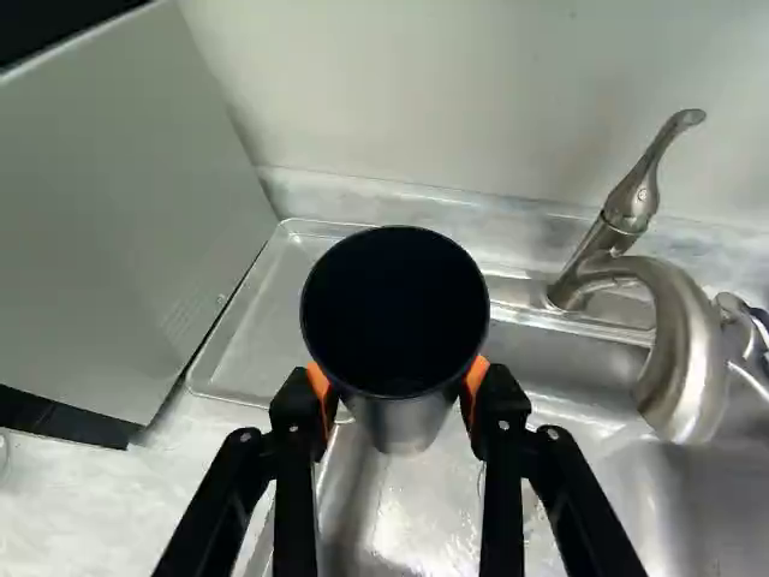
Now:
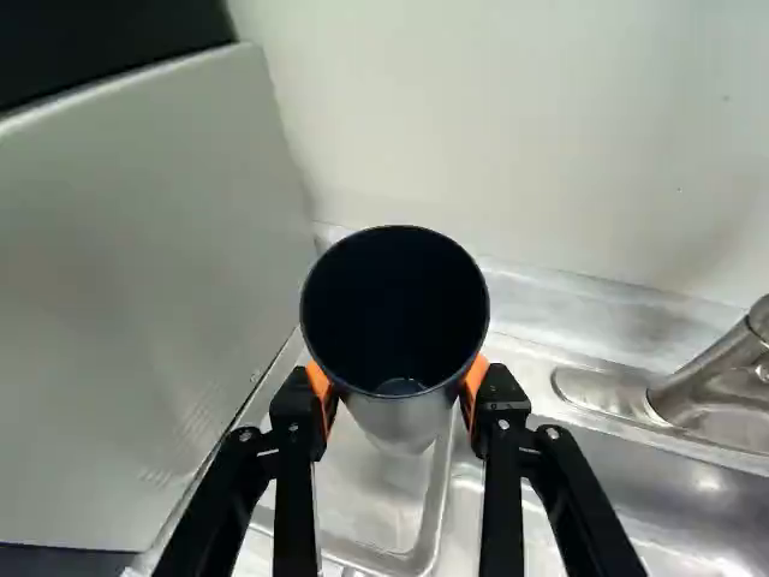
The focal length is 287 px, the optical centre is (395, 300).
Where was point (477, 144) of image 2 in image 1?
[386, 76]
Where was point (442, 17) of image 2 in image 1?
out of view
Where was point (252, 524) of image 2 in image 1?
[232, 405]
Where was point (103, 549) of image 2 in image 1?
[113, 417]
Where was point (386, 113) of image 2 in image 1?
[303, 51]
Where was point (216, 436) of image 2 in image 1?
[195, 345]
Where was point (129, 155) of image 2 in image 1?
[78, 104]
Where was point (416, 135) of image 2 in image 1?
[333, 71]
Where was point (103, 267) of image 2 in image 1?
[74, 193]
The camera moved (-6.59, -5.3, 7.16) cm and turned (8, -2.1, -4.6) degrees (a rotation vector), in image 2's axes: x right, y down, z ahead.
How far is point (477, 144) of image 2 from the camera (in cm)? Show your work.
In image 1: (386, 76)
Lens distortion: small
With the camera's turn undone = (386, 76) rotated by (-8, 2.1, 4.6) degrees = (412, 135)
Parallax in x = 412 − 477 = -65 px
Pixels from centre = 412 − 395 = 17 px
Depth = (focal length × move right − pixels from centre × move ahead) / parallax = (287 × (-6.59) − 17 × 7.16) / (-65) = (-1891.33 − 121.72) / (-65) = -2013.05 / (-65) = 31.0 cm
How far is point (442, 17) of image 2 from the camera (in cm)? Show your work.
In image 1: out of view, so can't triangulate
Depth by eye ≈ 24.2 cm
